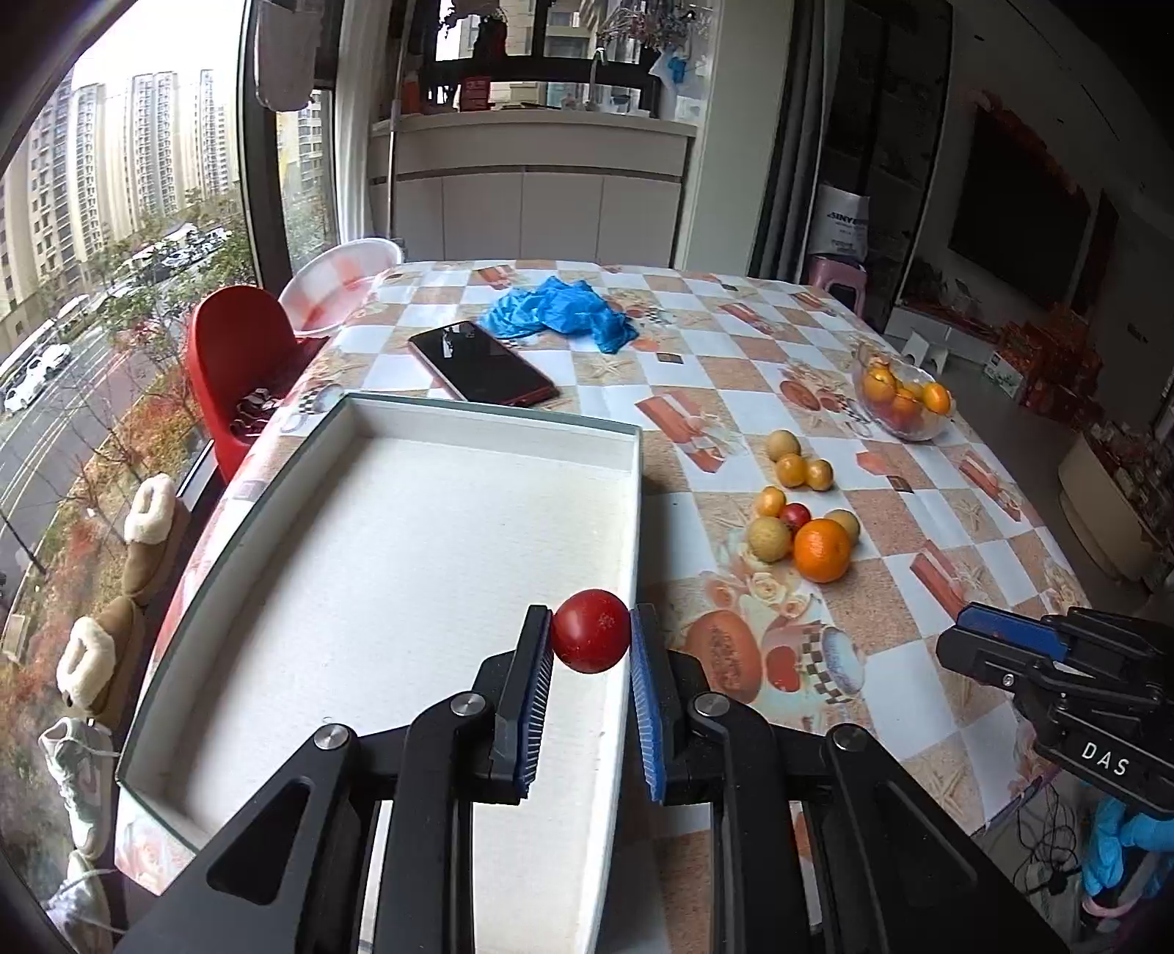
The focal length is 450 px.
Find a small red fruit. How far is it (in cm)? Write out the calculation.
Pixel: (591, 632)
Endpoints: (590, 588), (590, 674)
Size in the image = 674 − 588 = 86 px
True size ≈ 2.3 cm
Distance from the camera = focal length × true size / size in the image = 450 × 2.3 / 86 = 12.0 cm
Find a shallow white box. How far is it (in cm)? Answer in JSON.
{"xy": [382, 558], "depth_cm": 22.8}
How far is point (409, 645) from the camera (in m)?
0.195
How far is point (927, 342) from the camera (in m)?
1.880
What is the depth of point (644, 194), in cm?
136.7
